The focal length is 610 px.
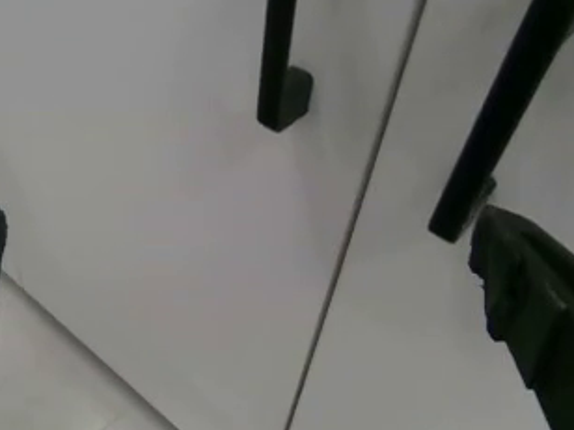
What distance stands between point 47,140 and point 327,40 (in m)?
0.29

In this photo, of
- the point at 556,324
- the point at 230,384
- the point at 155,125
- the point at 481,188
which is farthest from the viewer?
the point at 230,384

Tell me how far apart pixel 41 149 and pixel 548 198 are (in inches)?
14.71

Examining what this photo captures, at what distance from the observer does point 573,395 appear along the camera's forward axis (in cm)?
9.4

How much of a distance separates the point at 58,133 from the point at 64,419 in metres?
0.44

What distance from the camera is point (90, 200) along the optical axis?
1.449 ft

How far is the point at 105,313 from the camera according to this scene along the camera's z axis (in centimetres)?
57.6

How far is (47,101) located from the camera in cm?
39.9

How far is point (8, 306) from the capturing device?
0.79 metres

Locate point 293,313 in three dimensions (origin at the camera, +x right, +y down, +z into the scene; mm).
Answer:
(2, 55, 338)

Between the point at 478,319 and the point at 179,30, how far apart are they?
175mm

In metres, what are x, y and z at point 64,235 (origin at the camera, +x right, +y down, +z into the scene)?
(-0.203, 0.019, 0.528)

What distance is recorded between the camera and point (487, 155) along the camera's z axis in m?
0.17

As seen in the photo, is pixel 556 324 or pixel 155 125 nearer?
pixel 556 324

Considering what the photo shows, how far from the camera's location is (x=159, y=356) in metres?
0.53

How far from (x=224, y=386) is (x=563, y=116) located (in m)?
0.35

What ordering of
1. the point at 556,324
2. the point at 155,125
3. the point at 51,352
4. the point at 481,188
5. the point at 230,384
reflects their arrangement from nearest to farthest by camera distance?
1. the point at 556,324
2. the point at 481,188
3. the point at 155,125
4. the point at 230,384
5. the point at 51,352

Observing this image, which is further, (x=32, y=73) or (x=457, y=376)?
(x=32, y=73)

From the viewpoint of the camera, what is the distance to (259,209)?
0.999 feet

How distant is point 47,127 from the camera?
0.42 metres

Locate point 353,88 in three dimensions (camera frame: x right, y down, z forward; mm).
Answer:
(22, -45, 226)

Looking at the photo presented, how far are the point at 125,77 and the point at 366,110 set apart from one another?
0.495ft
